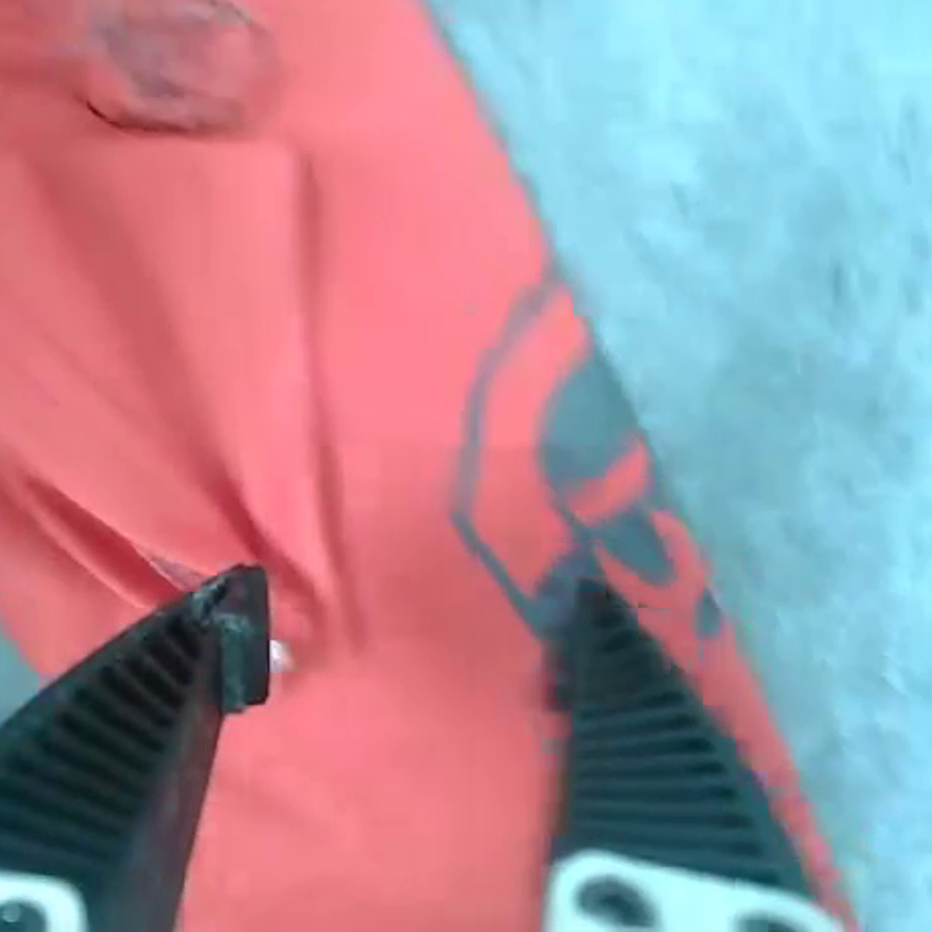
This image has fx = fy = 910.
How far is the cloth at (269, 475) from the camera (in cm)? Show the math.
Actual size ≈ 13.1 cm
Edge pixels: (24, 651), (553, 273)
Size in pixels = √((553 - 24)² + (651 - 273)²) = 650 px
Depth = focal length · actual size / size in pixels = 910 · 13.1 / 650 = 18.3 cm
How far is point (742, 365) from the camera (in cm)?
18.6
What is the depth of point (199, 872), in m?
0.209
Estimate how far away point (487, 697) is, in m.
0.202
